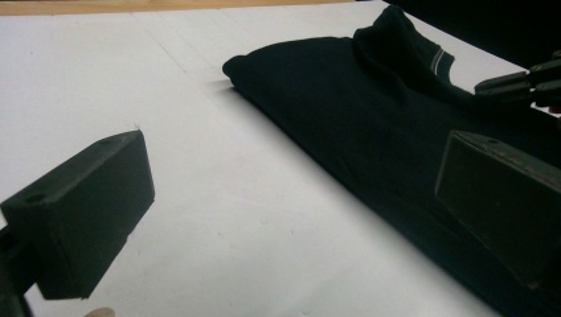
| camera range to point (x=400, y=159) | 23 centimeters |
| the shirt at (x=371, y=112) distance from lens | 26 centimeters |
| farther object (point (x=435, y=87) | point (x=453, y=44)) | point (x=453, y=44) |
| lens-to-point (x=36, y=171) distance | 17 centimeters |
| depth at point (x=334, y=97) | 26 centimeters |
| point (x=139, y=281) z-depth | 14 centimeters |
